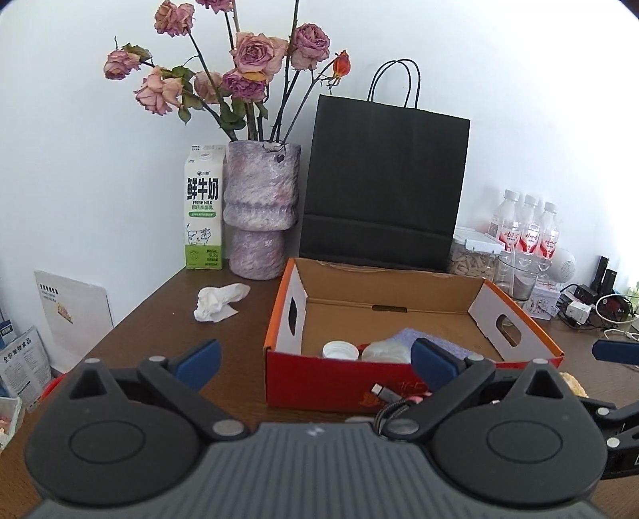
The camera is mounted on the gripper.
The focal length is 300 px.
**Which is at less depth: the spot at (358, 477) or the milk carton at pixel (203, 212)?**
spot at (358, 477)

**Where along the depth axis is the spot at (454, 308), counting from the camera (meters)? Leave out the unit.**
0.471

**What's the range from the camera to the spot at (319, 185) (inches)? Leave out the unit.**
18.3

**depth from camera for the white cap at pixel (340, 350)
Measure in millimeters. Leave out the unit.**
333

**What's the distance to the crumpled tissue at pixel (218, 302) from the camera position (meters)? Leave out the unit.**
0.404

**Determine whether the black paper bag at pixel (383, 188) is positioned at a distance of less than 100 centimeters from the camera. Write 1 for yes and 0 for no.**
1

